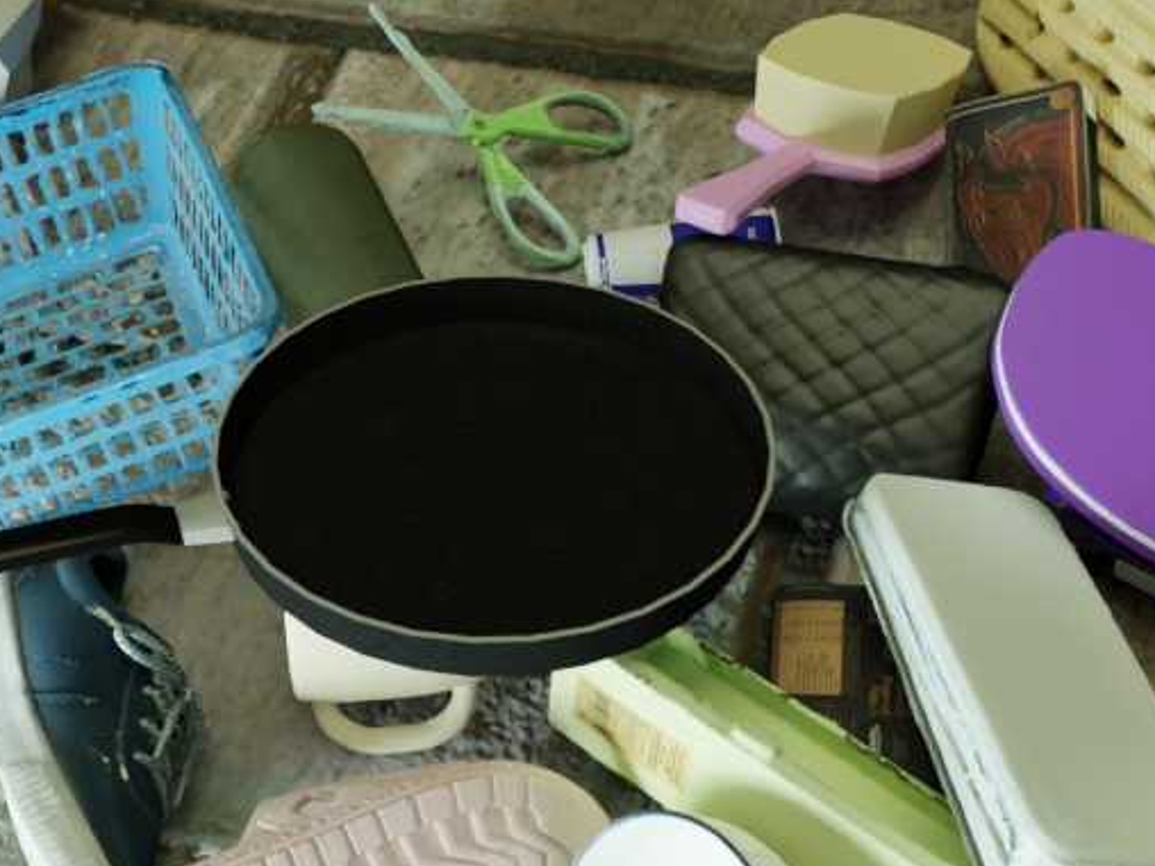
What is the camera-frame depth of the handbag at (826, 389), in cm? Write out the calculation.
Edge pixels: (658, 294), (1009, 294)
Physical span parallel to the image plane ≈ 15.7 cm
Apparent span = 1009 - 658 = 351 px
Focal length ≈ 2090 px
Distance = focal length · physical span / apparent span = 2090 · 15.7 / 351 = 93.5 cm
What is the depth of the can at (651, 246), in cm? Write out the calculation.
Edge pixels: (582, 271), (780, 239)
Physical span parallel to the image plane ≈ 9.8 cm
Apparent span = √((780 - 582)² + (271 - 239)²) = 201 px
Distance = focal length · physical span / apparent span = 2090 · 9.8 / 201 = 101.9 cm
